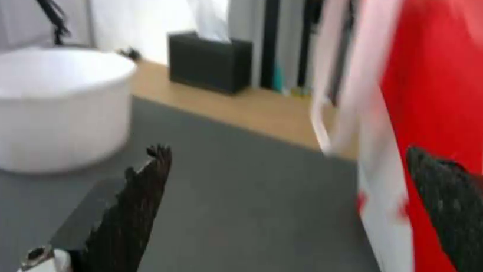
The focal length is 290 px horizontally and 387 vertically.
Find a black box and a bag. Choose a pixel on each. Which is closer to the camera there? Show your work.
Black box: at (206, 64), depth ≈ 75.6 cm
Bag: at (446, 75), depth ≈ 16.0 cm
Compare the depths: 16.0 < 75.6
Closer to the camera: bag
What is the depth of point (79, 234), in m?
0.077
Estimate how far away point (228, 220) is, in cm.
37.5
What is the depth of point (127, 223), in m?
0.093
